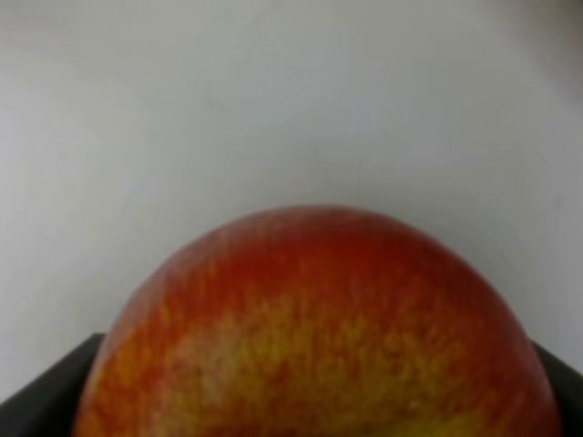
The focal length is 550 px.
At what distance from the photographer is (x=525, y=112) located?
141 millimetres

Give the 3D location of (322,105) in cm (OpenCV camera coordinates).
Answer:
(0.8, -2.9, 13.4)

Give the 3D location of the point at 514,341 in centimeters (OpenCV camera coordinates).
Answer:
(3.4, 1.8, 8.4)

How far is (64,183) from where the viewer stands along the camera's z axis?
12.8 cm

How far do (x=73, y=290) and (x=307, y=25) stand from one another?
8.4cm

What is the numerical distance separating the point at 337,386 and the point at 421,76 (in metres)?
0.089

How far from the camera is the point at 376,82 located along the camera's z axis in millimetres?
135

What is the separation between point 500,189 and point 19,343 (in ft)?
0.406

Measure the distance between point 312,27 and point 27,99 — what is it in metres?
0.068

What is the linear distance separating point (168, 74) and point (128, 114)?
0.52 inches

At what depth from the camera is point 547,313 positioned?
0.482ft

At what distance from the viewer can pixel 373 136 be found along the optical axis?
0.136m

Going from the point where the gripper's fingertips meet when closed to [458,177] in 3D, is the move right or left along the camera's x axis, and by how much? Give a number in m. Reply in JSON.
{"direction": "right", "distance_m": 0.038}

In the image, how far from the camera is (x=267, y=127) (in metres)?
0.133

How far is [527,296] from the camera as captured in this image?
14.6cm

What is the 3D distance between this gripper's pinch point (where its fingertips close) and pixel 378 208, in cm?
4.3

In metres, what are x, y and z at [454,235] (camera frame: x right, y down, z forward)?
(0.042, 0.003, 0.142)

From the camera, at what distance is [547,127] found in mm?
143

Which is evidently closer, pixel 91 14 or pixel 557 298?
pixel 91 14

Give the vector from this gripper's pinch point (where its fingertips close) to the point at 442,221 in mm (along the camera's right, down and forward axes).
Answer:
(34, -31, 21)

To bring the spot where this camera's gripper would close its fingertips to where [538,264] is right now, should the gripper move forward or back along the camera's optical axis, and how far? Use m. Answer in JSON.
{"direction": "forward", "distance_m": 0.026}

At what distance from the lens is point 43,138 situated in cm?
12.6
